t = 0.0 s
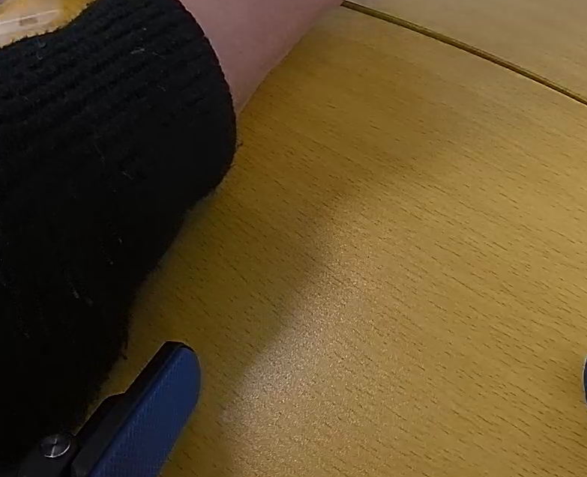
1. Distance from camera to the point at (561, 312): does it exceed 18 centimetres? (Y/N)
N
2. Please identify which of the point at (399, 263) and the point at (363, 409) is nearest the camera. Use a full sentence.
Of the point at (399, 263) and the point at (363, 409), the shallower in depth is the point at (363, 409).
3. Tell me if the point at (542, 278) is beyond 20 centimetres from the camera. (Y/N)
N
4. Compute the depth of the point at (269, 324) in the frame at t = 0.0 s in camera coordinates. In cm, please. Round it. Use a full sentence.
The camera is separated from the point at (269, 324) in the frame at t = 0.0 s by 13 centimetres.
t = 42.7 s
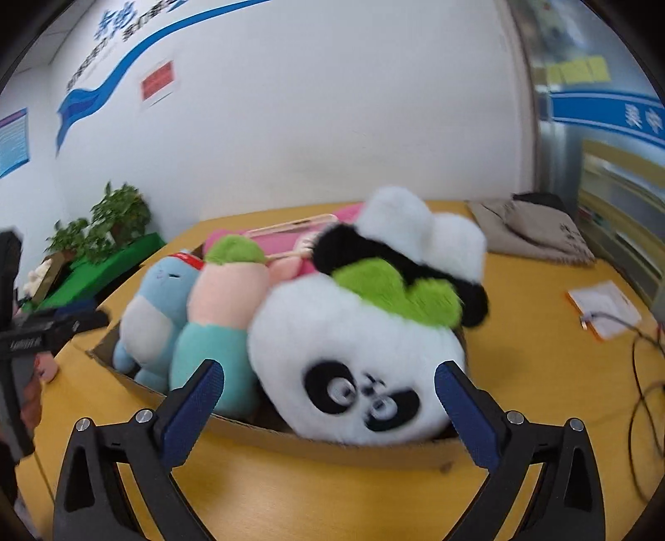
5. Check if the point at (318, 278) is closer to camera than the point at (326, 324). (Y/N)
N
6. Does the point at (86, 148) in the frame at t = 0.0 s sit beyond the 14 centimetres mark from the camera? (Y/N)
N
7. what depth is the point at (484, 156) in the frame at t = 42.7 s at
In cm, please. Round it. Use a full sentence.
Relative to the camera, the point at (484, 156) in the frame at t = 42.7 s sits at a depth of 65 centimetres.
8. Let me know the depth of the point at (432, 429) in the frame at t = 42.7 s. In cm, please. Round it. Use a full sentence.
The distance between the lens and the point at (432, 429) in the frame at t = 42.7 s is 14 centimetres.
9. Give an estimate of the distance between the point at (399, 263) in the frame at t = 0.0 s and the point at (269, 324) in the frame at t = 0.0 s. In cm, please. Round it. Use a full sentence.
The Euclidean distance from the point at (399, 263) in the frame at t = 0.0 s to the point at (269, 324) in the frame at t = 0.0 s measures 4 centimetres.
